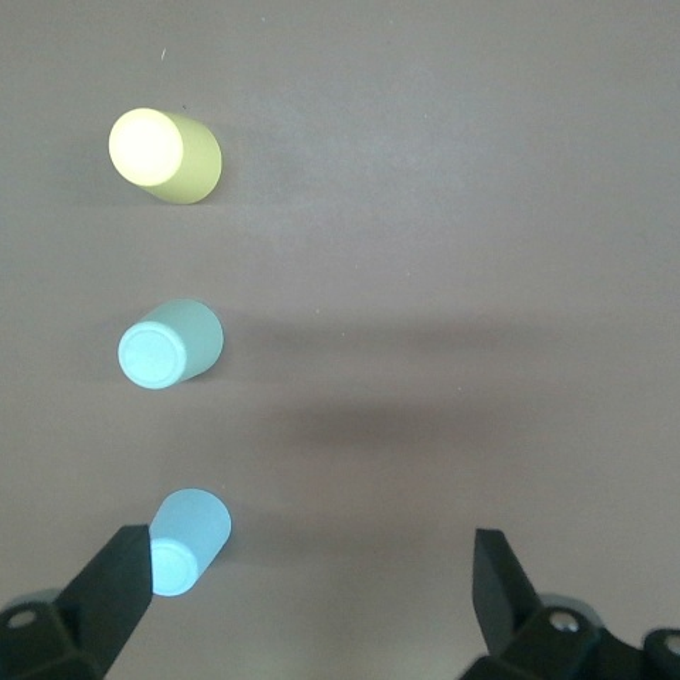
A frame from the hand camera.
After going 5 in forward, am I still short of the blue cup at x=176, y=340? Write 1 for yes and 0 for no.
1
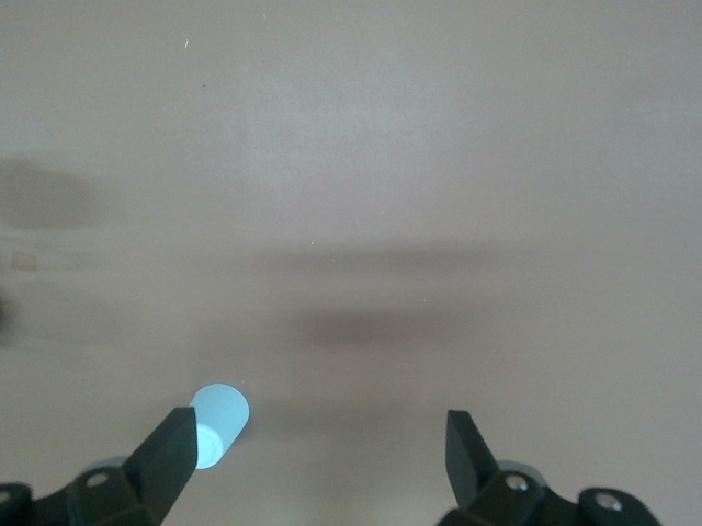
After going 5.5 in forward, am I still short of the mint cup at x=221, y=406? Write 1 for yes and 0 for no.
1
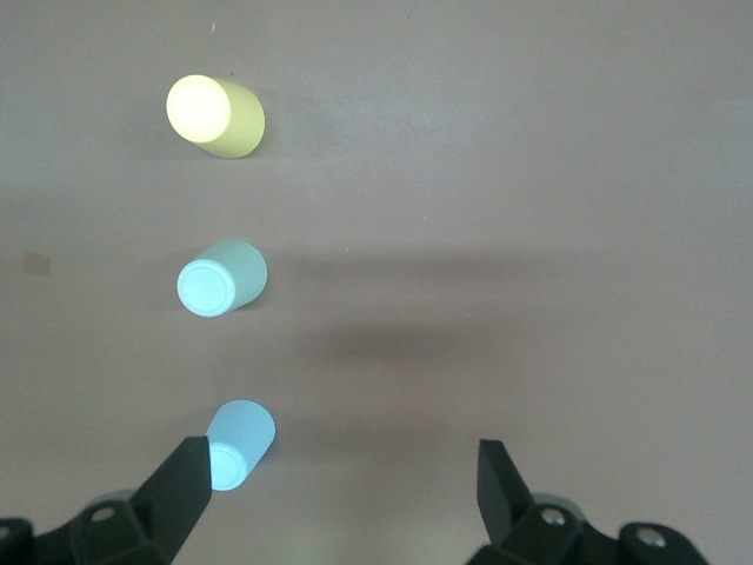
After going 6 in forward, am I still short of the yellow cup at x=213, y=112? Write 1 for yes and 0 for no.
1
